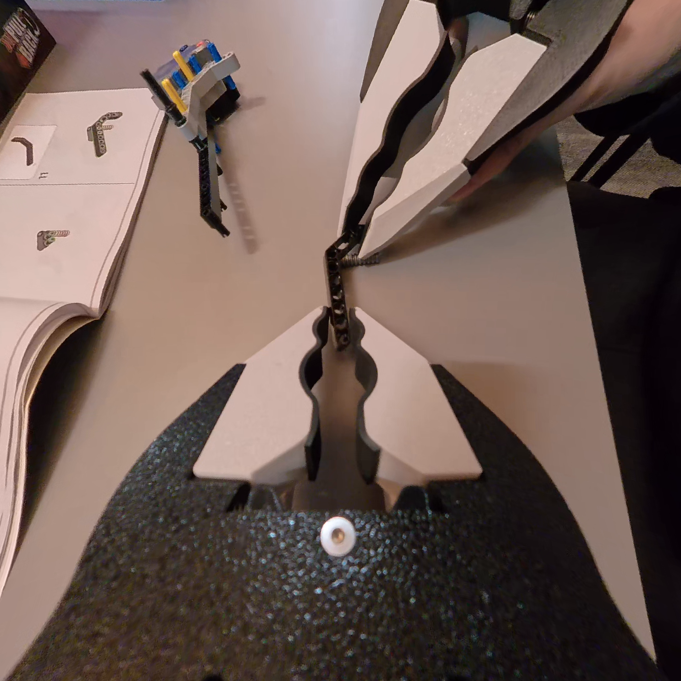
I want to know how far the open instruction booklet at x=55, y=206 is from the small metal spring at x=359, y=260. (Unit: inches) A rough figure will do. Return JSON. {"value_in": 8}
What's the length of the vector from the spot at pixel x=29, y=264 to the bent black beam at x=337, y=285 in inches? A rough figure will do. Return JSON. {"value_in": 8}
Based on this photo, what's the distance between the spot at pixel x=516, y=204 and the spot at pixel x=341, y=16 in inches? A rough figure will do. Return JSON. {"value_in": 9}
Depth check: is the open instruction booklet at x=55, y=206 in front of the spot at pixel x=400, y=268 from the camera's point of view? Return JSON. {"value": false}
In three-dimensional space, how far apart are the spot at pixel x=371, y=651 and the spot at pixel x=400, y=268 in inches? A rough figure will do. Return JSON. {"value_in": 6}
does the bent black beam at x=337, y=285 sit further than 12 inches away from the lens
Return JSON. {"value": false}
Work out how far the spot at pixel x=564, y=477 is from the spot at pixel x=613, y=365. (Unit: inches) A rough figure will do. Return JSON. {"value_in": 3}
